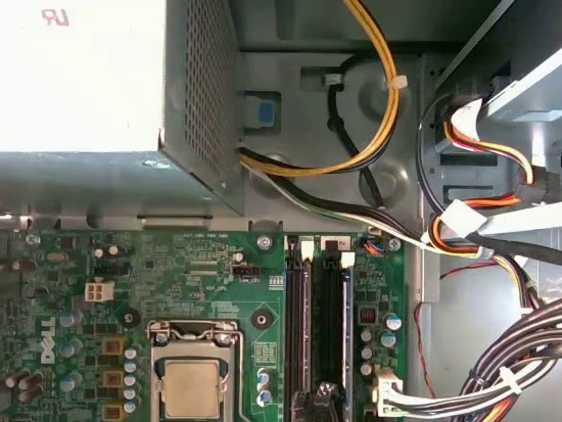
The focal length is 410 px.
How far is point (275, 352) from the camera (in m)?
0.228
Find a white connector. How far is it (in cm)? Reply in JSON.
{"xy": [97, 291], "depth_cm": 21.7}
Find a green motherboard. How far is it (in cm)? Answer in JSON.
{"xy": [81, 337], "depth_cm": 22.9}
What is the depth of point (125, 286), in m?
0.229
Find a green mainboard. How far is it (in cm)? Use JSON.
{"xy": [179, 276], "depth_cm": 22.9}
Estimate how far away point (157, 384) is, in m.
0.222
